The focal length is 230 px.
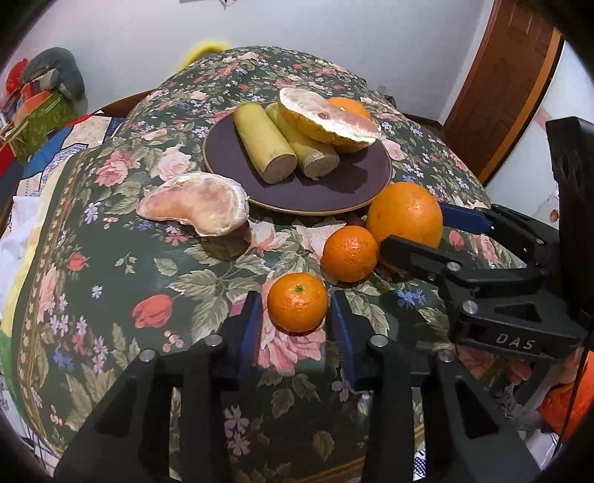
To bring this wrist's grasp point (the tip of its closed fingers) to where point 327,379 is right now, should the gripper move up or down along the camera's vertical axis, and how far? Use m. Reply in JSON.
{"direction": "down", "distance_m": 0.044}

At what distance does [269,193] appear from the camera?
18.1 centimetres

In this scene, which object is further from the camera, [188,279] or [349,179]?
[349,179]

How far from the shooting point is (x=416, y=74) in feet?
4.384

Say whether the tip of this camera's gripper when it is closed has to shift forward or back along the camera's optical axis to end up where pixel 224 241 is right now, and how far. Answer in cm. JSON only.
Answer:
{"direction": "forward", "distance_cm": 2.8}

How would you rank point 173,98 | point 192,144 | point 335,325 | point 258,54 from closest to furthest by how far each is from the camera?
point 335,325, point 192,144, point 173,98, point 258,54

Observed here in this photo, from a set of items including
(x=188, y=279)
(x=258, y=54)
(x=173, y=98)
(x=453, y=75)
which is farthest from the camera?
(x=453, y=75)

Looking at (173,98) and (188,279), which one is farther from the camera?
(173,98)

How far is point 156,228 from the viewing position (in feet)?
0.498

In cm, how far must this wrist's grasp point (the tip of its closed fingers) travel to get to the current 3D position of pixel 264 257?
4.0

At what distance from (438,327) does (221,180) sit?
188 mm

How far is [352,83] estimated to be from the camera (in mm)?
491

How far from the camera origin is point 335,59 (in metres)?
1.175

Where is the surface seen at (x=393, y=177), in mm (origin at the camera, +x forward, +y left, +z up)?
(222, -102, 66)

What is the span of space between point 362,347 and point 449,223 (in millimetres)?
139

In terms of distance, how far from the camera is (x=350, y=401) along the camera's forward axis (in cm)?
10.3

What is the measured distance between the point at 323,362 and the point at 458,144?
2305 mm

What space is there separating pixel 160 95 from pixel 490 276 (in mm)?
650

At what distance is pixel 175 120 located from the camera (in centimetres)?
26.2

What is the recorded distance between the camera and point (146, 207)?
0.153 metres

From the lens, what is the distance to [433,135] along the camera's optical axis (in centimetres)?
34.2

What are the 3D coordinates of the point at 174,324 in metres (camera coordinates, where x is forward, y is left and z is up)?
(0.114, 0.073, -0.050)

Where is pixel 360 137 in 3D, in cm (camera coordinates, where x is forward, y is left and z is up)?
(16.7, -5.1, 8.2)

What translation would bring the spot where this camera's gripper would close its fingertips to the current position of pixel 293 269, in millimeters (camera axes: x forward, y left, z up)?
(19, 3, 15)

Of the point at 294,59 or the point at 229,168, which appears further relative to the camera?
the point at 294,59

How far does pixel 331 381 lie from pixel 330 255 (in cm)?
7.5

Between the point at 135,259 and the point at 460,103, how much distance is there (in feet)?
8.067
